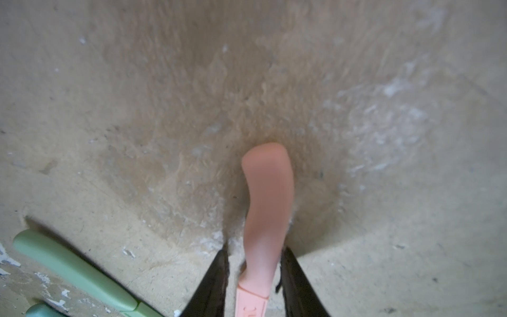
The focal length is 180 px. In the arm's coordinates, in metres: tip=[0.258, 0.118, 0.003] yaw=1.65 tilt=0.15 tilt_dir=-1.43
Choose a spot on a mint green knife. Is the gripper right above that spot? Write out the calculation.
Mint green knife: at (69, 260)
Where the gripper would land: (253, 259)
Error right in the picture ≈ -0.124 m
Error up in the picture ≈ -0.023 m
Picture right, in the arm's axes = (cos(yaw), sin(yaw)) = (cos(1.65), sin(1.65)) = (-0.079, 0.997)
Picture up, in the arm's axes = (-sin(yaw), cos(yaw)) = (-0.997, -0.079)
Move = error right × picture right + error up × picture up = -0.124 × (-0.079, 0.997) + (-0.023) × (-0.997, -0.079) = (0.033, -0.122) m
Goal = tip + move = (0.258, 0.118) + (0.033, -0.122) = (0.291, -0.004) m
Distance to move = √(0.033² + (-0.122)²) = 0.126 m
Lined up (within 0.02 m)? 0.126 ≥ 0.02, so no
